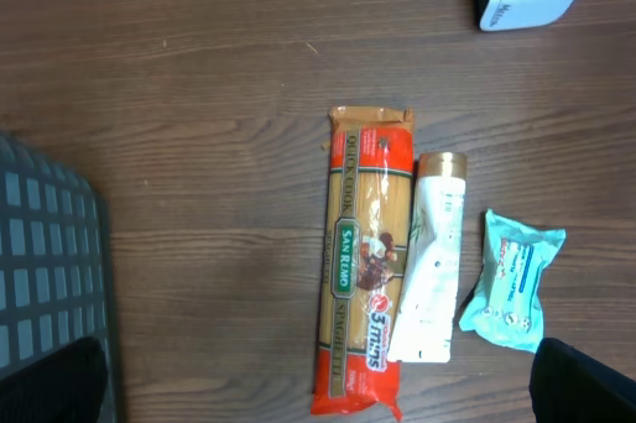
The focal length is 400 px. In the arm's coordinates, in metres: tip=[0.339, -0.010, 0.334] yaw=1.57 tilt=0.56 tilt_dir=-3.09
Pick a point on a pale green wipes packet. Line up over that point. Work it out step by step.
Pale green wipes packet: at (504, 316)
Spot straight below the gripper: (320, 282)
Offset right in the picture ~ 0.181 m
Offset up in the picture ~ -0.029 m
Picture right, in the arm's axes = (cos(yaw), sin(yaw)) = (cos(1.57), sin(1.57)) = (0.001, 1.000)
Picture up, in the arm's axes = (-sin(yaw), cos(yaw)) = (-1.000, 0.001)
Move = offset right * picture right + offset up * picture up = 0.181 * (0.001, 1.000) + (-0.029) * (-1.000, 0.001) = (0.029, 0.181) m
Target = tip + move = (0.339, -0.010) + (0.029, 0.181) = (0.368, 0.171) m
Distance to move = sqrt(0.029**2 + 0.181**2) = 0.183 m
Already lined up (within 0.02 m)? 0.183 >= 0.02, so no
